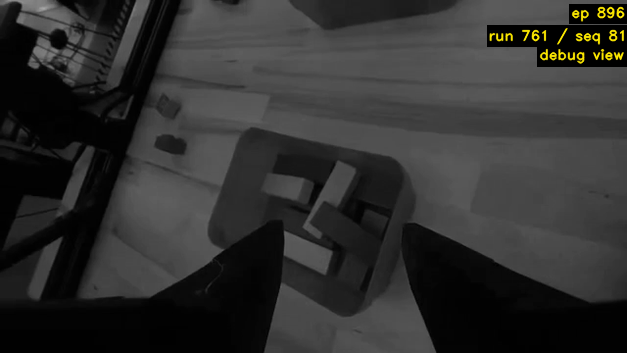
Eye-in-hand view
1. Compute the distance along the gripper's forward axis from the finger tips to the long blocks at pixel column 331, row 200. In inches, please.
7.1
